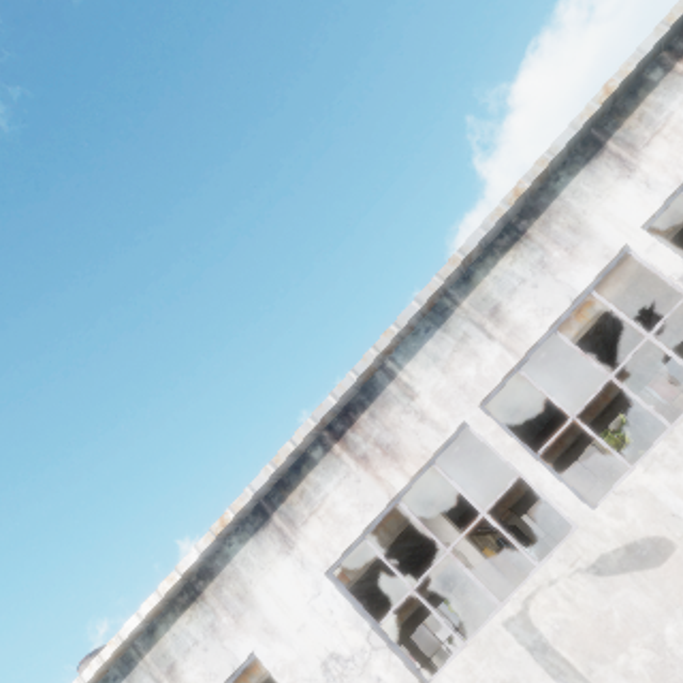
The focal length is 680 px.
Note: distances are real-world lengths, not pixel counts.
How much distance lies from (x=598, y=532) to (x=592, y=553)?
1.18 feet

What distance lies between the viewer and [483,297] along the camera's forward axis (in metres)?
12.2

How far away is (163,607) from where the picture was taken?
512 inches

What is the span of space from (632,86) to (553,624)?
9.37 m

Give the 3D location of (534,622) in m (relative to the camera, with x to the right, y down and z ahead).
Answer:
(3.17, 4.61, 10.44)

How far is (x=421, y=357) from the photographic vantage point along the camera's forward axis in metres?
12.4

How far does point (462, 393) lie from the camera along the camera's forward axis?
11885mm

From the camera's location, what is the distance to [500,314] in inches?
472

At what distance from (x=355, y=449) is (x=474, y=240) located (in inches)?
169

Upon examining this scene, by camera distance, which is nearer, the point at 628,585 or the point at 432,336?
the point at 628,585

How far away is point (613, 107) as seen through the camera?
1215 centimetres

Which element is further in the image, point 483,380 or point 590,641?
point 483,380

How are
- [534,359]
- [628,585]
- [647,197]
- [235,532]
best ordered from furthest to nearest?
[534,359]
[235,532]
[647,197]
[628,585]

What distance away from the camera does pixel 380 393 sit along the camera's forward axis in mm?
12475

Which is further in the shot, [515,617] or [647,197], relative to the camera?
[647,197]

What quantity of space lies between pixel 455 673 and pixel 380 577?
16026mm

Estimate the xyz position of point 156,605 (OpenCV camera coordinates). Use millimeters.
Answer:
(-3384, 4985, 12714)

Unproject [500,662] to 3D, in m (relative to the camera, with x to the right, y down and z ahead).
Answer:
(2.63, 5.29, 10.48)

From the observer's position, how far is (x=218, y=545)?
12892mm

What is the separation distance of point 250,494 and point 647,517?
690cm

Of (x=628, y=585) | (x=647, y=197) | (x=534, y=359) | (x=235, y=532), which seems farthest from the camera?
(x=534, y=359)

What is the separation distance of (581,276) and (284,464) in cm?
625

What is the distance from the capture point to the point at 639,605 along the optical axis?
32.5 feet
